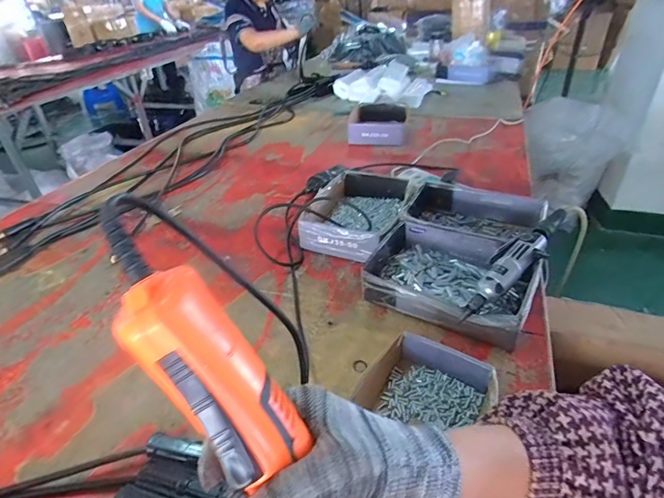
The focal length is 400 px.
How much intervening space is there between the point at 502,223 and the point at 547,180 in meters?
1.904

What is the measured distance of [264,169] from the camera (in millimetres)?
1163

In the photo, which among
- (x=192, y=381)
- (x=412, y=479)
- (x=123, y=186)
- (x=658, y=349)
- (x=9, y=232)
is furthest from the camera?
(x=123, y=186)

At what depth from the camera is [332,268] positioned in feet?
2.465

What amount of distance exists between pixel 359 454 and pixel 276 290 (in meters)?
0.536

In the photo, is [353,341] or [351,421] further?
[353,341]

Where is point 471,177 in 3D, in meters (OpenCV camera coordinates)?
(0.377, -0.194, 1.073)

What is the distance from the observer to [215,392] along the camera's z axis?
17.2 cm

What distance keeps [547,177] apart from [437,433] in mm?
2597

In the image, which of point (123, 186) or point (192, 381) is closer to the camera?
point (192, 381)

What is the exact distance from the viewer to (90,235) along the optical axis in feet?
2.873

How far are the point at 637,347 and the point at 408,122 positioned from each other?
1.090 m

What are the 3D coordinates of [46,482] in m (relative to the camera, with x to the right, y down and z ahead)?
(-0.326, 0.266, 0.457)

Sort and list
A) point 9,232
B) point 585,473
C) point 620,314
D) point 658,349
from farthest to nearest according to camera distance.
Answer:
1. point 9,232
2. point 620,314
3. point 658,349
4. point 585,473

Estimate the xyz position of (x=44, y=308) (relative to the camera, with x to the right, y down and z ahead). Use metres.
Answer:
(-0.508, 0.104, 0.704)

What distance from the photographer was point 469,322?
22.19 inches

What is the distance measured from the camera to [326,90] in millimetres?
2016

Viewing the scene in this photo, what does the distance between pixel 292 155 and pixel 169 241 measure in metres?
0.545

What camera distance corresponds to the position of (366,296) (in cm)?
67.1

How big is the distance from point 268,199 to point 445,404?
0.669 m

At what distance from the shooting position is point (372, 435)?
0.200 metres

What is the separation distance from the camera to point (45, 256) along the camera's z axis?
0.827 m
